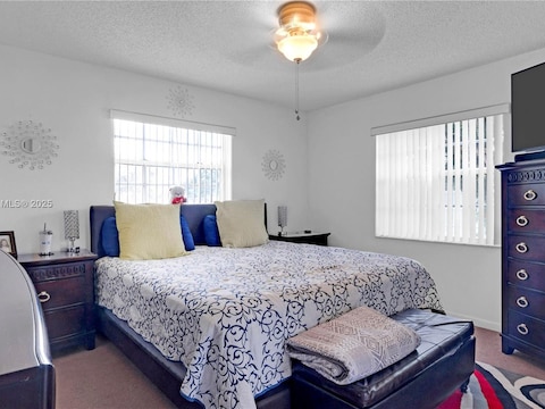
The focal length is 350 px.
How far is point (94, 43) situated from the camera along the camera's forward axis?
2853mm

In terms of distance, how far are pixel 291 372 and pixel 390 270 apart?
104cm

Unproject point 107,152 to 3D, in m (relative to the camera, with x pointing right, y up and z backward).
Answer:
(-1.61, 0.50, -3.42)

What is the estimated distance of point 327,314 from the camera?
192 cm

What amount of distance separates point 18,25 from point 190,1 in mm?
1367

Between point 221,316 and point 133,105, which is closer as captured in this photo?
point 221,316

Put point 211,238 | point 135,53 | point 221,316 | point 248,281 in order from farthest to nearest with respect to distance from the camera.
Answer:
point 211,238 → point 135,53 → point 248,281 → point 221,316

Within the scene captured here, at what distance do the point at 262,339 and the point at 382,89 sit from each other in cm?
339

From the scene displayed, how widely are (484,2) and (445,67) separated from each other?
3.82 feet

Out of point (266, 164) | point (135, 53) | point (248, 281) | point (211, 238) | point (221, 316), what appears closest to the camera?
point (221, 316)

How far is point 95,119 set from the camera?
335 centimetres

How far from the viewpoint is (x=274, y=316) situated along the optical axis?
5.59ft

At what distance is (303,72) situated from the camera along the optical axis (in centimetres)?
351

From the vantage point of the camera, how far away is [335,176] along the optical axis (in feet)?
15.7

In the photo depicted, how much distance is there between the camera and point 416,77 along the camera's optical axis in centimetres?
371

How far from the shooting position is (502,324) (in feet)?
9.27

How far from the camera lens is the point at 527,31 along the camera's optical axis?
2.71m

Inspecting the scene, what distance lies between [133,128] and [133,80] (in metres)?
0.48

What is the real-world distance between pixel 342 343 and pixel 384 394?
0.88 ft

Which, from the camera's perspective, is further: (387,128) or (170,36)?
(387,128)

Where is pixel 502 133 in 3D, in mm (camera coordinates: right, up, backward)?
(2125, 656, -3287)

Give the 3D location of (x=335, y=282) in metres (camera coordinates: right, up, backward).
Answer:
(0.37, -0.46, -2.08)

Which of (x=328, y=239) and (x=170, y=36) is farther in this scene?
(x=328, y=239)
